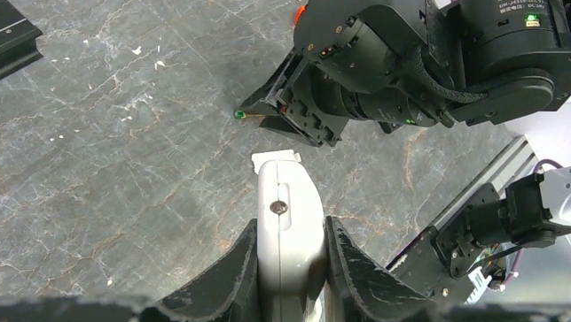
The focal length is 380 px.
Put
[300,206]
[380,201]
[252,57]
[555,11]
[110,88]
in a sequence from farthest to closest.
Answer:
[380,201]
[252,57]
[110,88]
[555,11]
[300,206]

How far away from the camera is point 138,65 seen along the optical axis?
15.51 inches

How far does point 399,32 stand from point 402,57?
0.021 metres

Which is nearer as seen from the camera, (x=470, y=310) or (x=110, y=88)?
(x=470, y=310)

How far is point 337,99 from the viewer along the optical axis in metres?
0.317

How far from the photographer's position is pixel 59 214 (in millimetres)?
317

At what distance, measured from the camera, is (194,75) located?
1.385 ft

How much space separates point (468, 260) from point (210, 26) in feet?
1.551

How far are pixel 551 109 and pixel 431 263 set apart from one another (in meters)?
0.327

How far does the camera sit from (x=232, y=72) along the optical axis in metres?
0.449

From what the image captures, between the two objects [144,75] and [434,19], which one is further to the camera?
[144,75]

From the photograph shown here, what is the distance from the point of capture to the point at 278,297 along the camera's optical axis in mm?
106

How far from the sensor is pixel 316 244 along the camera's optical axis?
10.7 centimetres

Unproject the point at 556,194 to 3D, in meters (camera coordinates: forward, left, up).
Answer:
(0.440, -0.324, -0.040)

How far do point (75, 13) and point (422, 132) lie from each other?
478mm

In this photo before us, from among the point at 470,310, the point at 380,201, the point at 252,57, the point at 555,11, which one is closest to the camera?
the point at 470,310

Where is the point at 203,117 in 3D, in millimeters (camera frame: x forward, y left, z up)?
(412, 86, 46)

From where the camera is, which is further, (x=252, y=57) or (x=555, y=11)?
(x=252, y=57)

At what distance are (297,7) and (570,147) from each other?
589mm

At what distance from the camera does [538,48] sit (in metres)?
0.202

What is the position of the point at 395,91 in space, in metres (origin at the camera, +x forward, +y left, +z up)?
(0.261, -0.075, 0.047)

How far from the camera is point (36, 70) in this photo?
34.5 centimetres

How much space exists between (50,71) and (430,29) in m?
0.320
